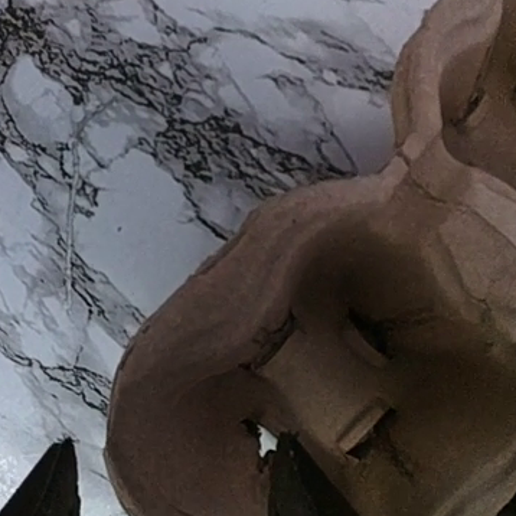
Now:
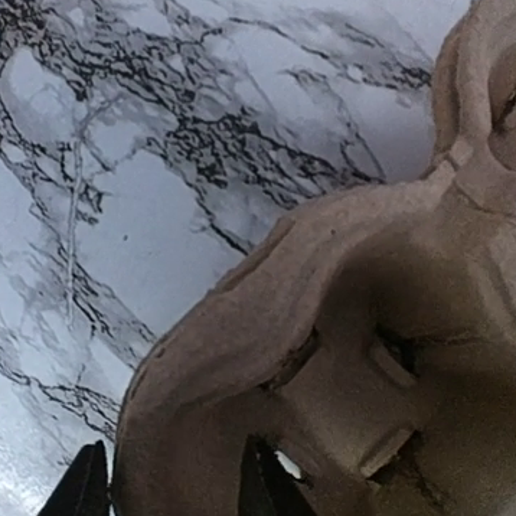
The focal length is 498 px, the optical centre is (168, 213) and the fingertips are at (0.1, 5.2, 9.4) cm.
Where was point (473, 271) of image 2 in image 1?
[426, 255]
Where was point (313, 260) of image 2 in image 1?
[277, 246]
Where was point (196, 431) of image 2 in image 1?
[182, 405]
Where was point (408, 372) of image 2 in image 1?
[380, 353]
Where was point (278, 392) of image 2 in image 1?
[259, 372]
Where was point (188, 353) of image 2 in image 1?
[168, 328]
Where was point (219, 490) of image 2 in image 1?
[205, 459]
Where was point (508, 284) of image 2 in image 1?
[459, 265]
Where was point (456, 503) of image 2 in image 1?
[426, 473]
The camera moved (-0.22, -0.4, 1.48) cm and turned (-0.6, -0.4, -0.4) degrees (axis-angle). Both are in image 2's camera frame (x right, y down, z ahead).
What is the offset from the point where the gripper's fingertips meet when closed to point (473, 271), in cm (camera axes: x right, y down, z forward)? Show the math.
Same point in image 1: (426, 255)
Lens distortion: too large to triangulate
Depth by eye ≈ 9.3 cm
Right of the camera ≈ 6.5 cm
Down from the camera ≈ 1.2 cm
From the fingertips = (right, down, depth) − fingertips = (6.5, 1.2, 9.3) − (0.1, 5.2, 9.4) = (6.4, -4.0, -0.1) cm
Would closing now pinch that exact spot? no
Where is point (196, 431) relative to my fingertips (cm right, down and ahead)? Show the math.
Same point in image 1: (182, 405)
Lens distortion: too large to triangulate
Depth by eye ≈ 10.6 cm
Right of the camera ≈ 0.7 cm
Down from the camera ≈ 5.0 cm
From the fingertips = (right, down, depth) − fingertips = (0.7, 5.0, 10.6) − (0.1, 5.2, 9.4) = (0.6, -0.2, 1.2) cm
Would closing now pinch that exact spot? maybe
